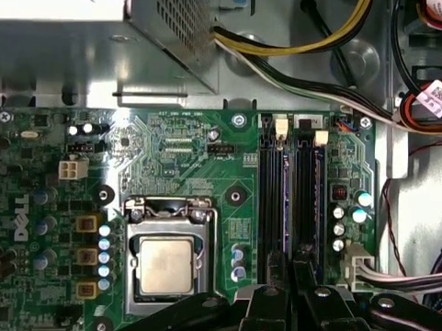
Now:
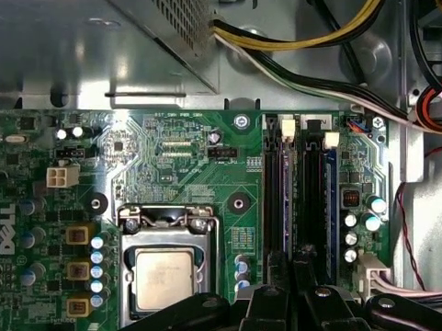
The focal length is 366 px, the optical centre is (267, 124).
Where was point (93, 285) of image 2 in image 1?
[100, 270]
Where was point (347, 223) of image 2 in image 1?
[336, 215]
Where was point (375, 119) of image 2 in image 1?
[363, 119]
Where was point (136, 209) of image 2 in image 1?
[140, 200]
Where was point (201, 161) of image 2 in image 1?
[201, 156]
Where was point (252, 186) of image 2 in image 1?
[248, 180]
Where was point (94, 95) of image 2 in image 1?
[102, 94]
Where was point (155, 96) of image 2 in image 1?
[159, 96]
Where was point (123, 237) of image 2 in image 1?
[128, 226]
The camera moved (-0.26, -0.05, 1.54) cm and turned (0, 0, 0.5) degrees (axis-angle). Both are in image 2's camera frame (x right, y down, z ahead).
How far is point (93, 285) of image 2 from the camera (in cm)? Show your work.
Match in image 1: (100, 270)
Lens distortion: small
Corrected for the turn = (100, 270) rotated by (0, 0, -0.5) degrees = (101, 271)
Parallax in y = 271 - 285 = -14 px
Pixels from centre = 271 - 124 = 147 px
Depth = (focal length * move down - pixels from centre * move ahead) / parallax = (366 * (-0.05) - 147 * 1.54) / (-14) = (-18.3 - 226.38) / (-14) = -244.68 / (-14) = 17.5 cm
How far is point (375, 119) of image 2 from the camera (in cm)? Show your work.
Match in image 1: (363, 119)
Lens distortion: small
Corrected for the turn = (363, 119) rotated by (0, 0, -0.5) degrees = (363, 118)
Parallax in x = 363 - 375 = -12 px
Pixels from centre = 363 - 267 = 96 px
Depth = (focal length * move right - pixels from centre * move ahead) / parallax = (366 * (-0.26) - 96 * 1.54) / (-12) = (-95.16 - 147.84) / (-12) = -243 / (-12) = 20.2 cm
